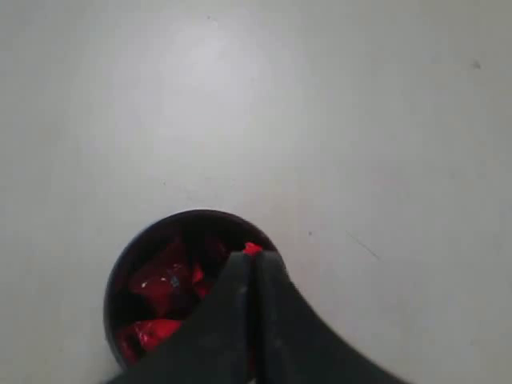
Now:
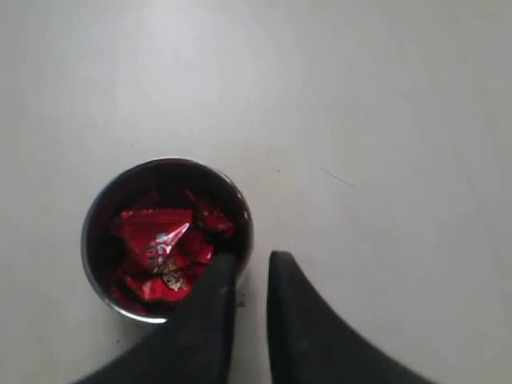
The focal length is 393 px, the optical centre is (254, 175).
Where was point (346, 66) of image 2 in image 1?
[390, 137]
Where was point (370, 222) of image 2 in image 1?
[400, 305]
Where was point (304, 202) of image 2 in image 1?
[332, 271]
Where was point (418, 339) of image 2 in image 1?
out of view
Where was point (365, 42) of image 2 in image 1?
[411, 116]
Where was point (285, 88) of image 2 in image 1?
[326, 149]
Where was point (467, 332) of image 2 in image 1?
out of view
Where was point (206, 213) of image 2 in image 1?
hidden
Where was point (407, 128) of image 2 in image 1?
[447, 210]
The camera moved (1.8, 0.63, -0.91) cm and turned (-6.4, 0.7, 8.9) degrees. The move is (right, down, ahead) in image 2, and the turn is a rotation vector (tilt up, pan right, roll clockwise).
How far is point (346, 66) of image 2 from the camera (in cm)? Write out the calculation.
Same point in image 1: (390, 137)
Lens distortion: small
Corrected for the turn = (390, 137) rotated by (6.4, -0.7, -8.9) degrees = (376, 72)
Parallax in x = 376 - 346 = 30 px
Pixels from centre = 376 - 254 = 122 px
Depth = (focal length * move right - pixels from centre * move ahead) / parallax = (393 * 1.8 - 122 * (-0.91)) / 30 = (707.4 - (-111.02)) / 30 = 818.42 / 30 = 27.3 cm
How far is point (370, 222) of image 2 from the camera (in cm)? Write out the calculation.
Same point in image 1: (400, 305)
Lens distortion: small
Corrected for the turn = (400, 305) rotated by (6.4, -0.7, -8.9) degrees = (405, 235)
Parallax in x = 405 - 370 = 35 px
Pixels from centre = 405 - 254 = 151 px
Depth = (focal length * move right - pixels from centre * move ahead) / parallax = (393 * 1.8 - 151 * (-0.91)) / 35 = (707.4 - (-137.41)) / 35 = 844.81 / 35 = 24.1 cm
